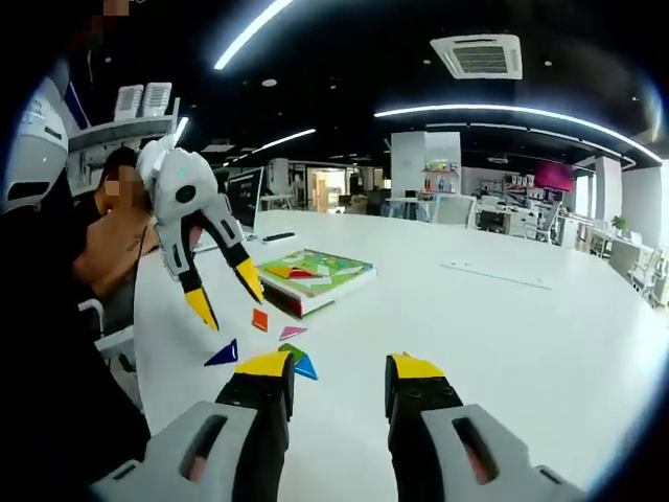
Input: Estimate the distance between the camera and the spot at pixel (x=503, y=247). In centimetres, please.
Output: 61.9 cm
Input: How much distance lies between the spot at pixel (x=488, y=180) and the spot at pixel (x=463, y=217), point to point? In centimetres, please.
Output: 375.2 cm
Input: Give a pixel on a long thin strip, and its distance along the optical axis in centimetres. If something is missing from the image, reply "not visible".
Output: (x=491, y=274), 41.6 cm
